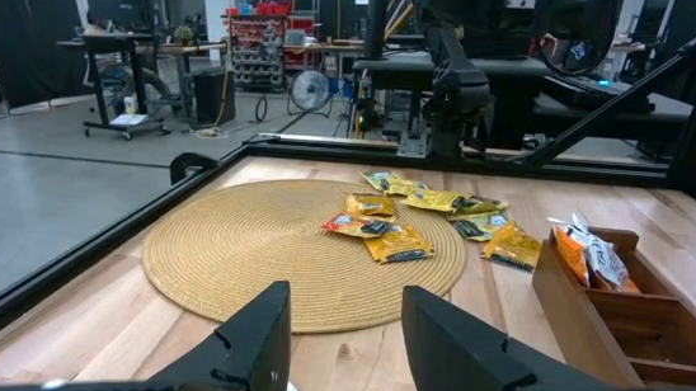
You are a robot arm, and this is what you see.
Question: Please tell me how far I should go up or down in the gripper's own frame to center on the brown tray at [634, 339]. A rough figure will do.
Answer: 0.13 metres down

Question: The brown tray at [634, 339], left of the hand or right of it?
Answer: right

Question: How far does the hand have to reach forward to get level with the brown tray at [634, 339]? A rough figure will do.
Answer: 0.17 metres

